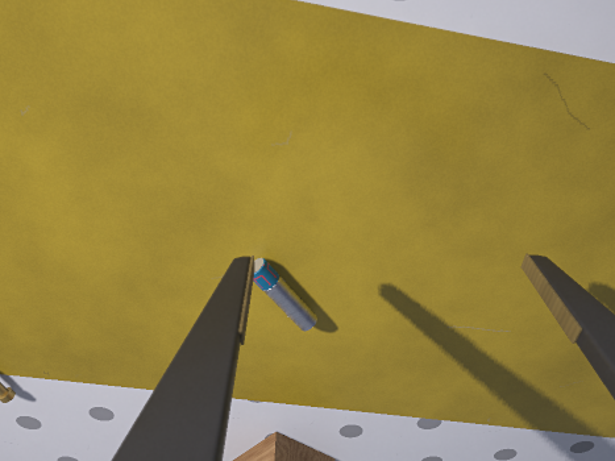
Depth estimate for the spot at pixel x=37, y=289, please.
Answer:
~20.2 cm
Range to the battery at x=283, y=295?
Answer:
~19.3 cm
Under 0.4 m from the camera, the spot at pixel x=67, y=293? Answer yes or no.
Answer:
Yes
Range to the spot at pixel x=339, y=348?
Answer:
~22.9 cm
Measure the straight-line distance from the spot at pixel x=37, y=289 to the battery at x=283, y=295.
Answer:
~12.1 cm
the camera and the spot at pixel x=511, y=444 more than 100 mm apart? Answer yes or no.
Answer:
Yes
